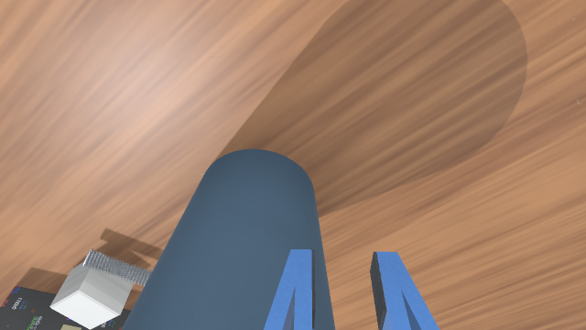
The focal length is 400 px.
Q1. Checking: how far is the cup at pixel x=235, y=248 from my camera right now, in mm?
A1. Roughly 124 millimeters

Q2. What depth does the camera see the spot at x=234, y=38 at, in mm?
A2. Roughly 147 millimeters

Q3. Which is further off, the spot at x=397, y=101 or the bolt at pixel x=116, y=268?
A3. The bolt at pixel x=116, y=268

Q4. Let me know the depth of the block at pixel x=92, y=296. Measure in mm.
A4. Roughly 208 millimeters

Q5. For this image, determine the depth of the spot at x=2, y=80. Measure in mm.
A5. Roughly 162 millimeters

Q6. Estimate the camera's range to the spot at x=548, y=63. Measure in mm.
A6. Roughly 148 millimeters

Q7. How far into the scene is the spot at x=491, y=145, counting from the camera, in mm?
A7. Roughly 170 millimeters

Q8. What distance is the spot at x=34, y=0 from the camera at, in mm?
A8. Roughly 142 millimeters

